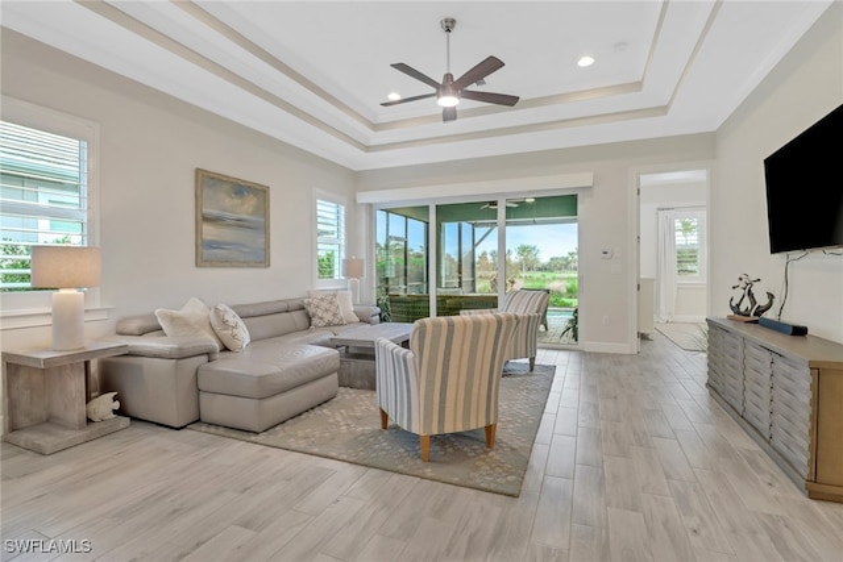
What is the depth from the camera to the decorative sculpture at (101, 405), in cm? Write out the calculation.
Opposite edges: (86, 406), (120, 406)
Physical span across the line of sight ≈ 24.7 cm
Span in the image = 120 − 86 = 34 px
Focal length ≈ 400 px
Depth = focal length × physical span ÷ span in the image = 400 × 24.7 ÷ 34 = 290.6 cm
